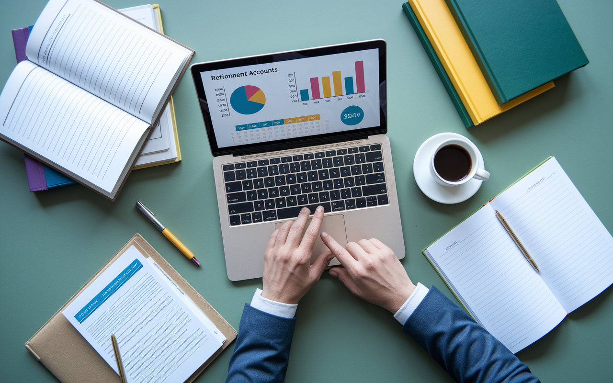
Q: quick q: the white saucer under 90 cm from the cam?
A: yes
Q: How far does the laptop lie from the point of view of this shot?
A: 66.8 cm
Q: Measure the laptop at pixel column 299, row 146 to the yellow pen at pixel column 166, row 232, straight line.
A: 26.5 cm
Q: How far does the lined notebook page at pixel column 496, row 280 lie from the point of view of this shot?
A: 67.3 cm
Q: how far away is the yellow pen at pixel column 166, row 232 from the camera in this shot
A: 69.1 cm
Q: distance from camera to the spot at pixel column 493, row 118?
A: 71.1 cm
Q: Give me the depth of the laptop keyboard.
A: 66.9 cm
